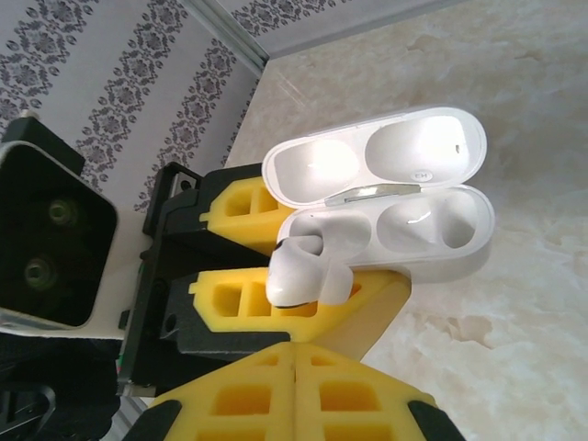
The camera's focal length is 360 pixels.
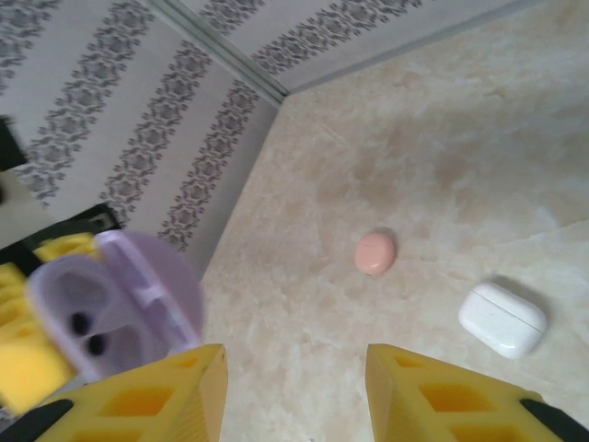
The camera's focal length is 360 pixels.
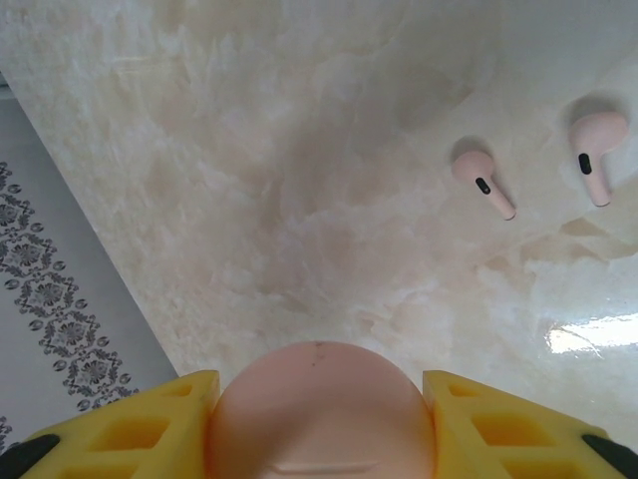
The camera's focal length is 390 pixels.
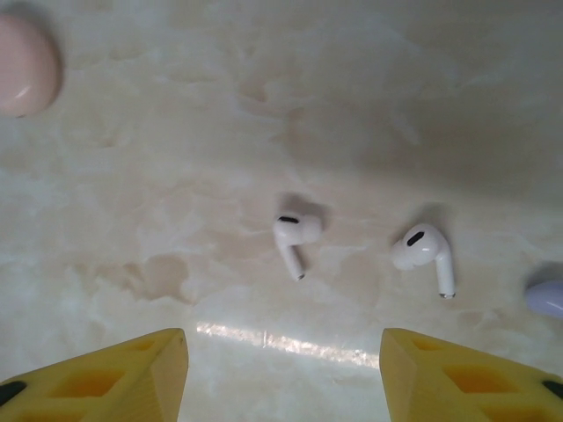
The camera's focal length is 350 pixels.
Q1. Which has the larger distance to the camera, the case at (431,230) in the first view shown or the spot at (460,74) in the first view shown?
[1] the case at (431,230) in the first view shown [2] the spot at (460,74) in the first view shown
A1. [2]

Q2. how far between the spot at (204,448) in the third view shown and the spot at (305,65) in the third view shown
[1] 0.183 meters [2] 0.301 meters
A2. [1]

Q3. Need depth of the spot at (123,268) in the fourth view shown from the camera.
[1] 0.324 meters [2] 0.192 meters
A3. [2]

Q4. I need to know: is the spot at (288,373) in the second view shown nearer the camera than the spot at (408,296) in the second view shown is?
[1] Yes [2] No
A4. [2]

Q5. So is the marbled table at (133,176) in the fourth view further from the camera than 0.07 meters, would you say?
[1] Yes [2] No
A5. [1]

